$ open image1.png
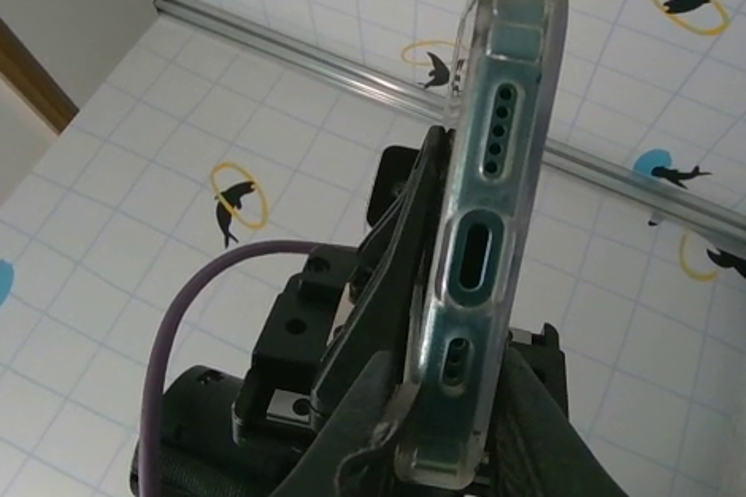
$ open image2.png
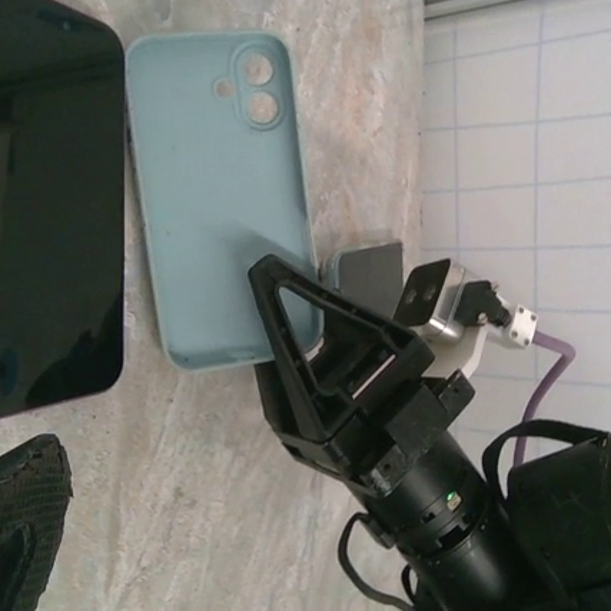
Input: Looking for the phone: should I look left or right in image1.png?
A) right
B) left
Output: A
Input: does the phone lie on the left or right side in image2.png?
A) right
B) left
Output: B
